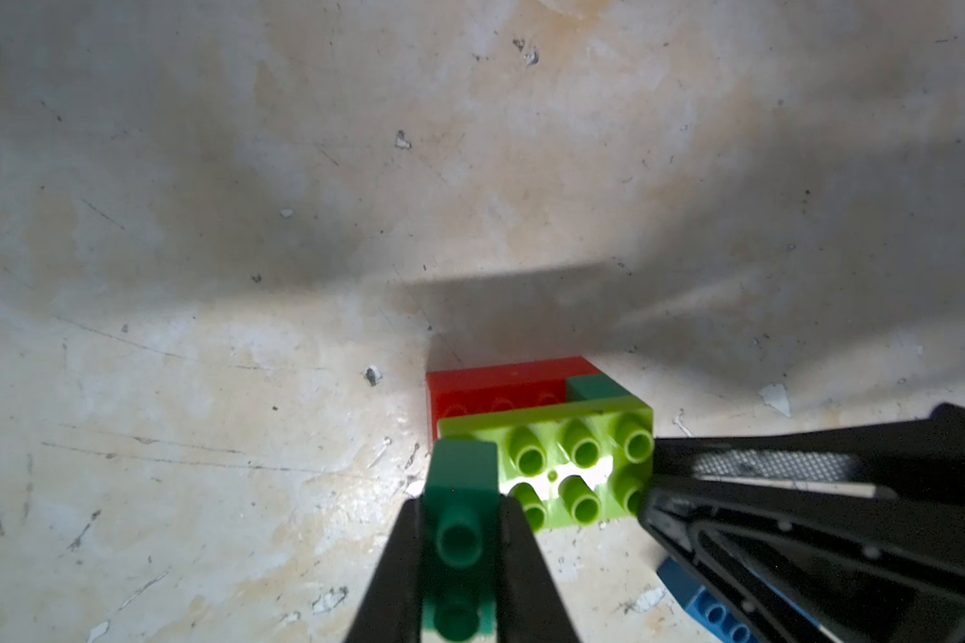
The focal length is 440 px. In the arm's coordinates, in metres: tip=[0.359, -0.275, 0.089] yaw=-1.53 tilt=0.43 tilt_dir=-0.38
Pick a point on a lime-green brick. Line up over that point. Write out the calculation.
Lime-green brick: at (553, 474)
Going straight down, the gripper lands at: (432, 396)
Error right in the image: about 0.029 m
Error up in the image: about -0.005 m
Image right, in the arm's axes = (cos(yaw), sin(yaw)) = (cos(-1.53), sin(-1.53)) = (0.041, -0.999)
Image up, in the arm's axes = (-sin(yaw), cos(yaw)) = (0.999, 0.041)
Move = error right * image right + error up * image up = 0.029 * (0.041, -0.999) + (-0.005) * (0.999, 0.041) = (-0.004, -0.029) m
Target = tip + move = (0.359, -0.275) + (-0.004, -0.029) = (0.355, -0.304) m
Length of the move = sqrt((-0.004)^2 + (-0.029)^2) = 0.029 m
Lined up to begin with (within 0.02 m)? 0.029 >= 0.02, so no
